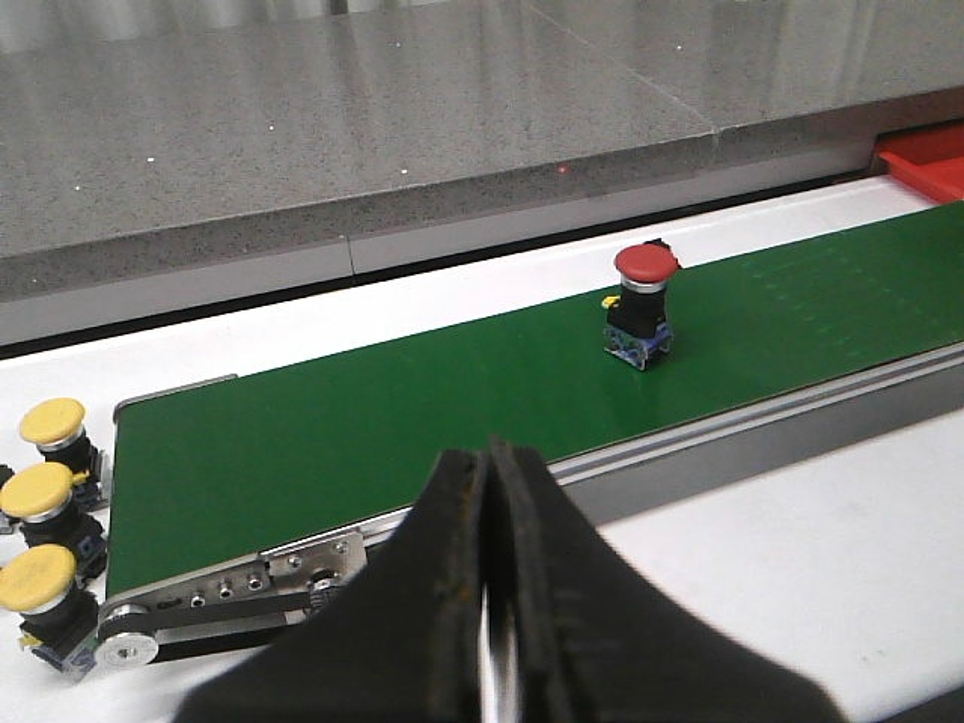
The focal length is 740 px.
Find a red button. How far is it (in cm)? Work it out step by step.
Position in the image: (648, 262)
Endpoints: (615, 263), (678, 263)
Size in the image = 678 - 615 = 63 px
Physical size: about 3.8 cm
Distance = focal length * physical size / size in the image = 740 * 3.8 / 63 = 44.6 cm
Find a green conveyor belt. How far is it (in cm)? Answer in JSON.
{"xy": [235, 467], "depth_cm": 43.7}
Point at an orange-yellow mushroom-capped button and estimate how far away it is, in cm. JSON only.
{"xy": [35, 490], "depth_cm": 42.3}
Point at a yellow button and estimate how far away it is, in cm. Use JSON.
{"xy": [41, 571], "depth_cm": 38.0}
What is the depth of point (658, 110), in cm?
78.0
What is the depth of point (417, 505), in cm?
9.2
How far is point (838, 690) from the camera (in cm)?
38.9
